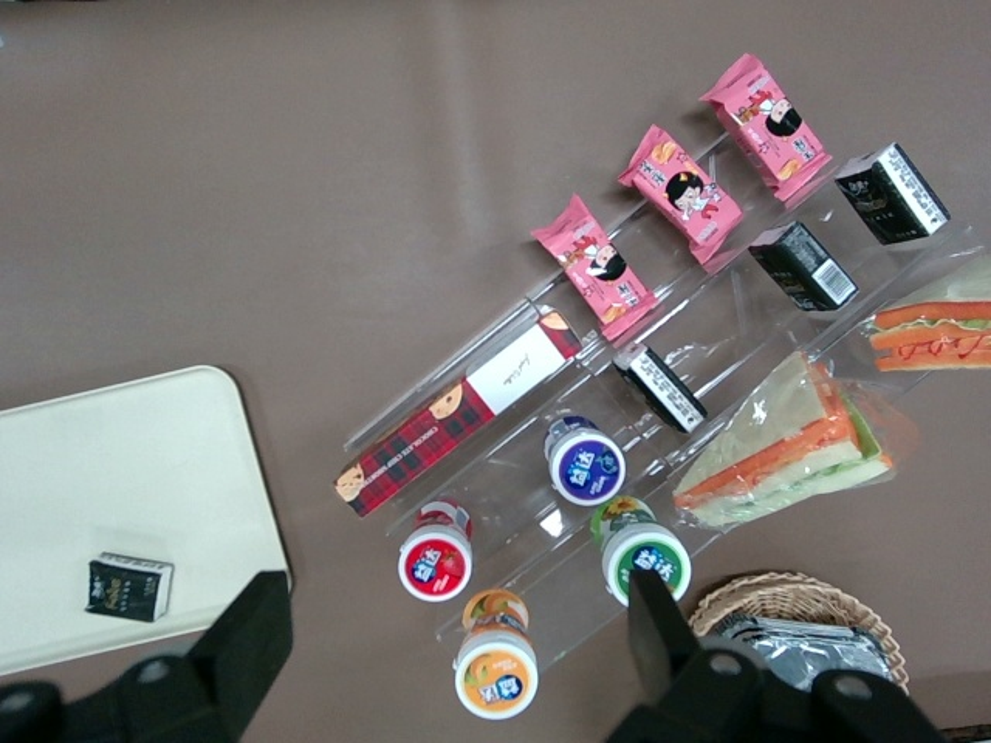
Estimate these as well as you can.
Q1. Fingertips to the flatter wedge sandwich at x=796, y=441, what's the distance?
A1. 295 millimetres

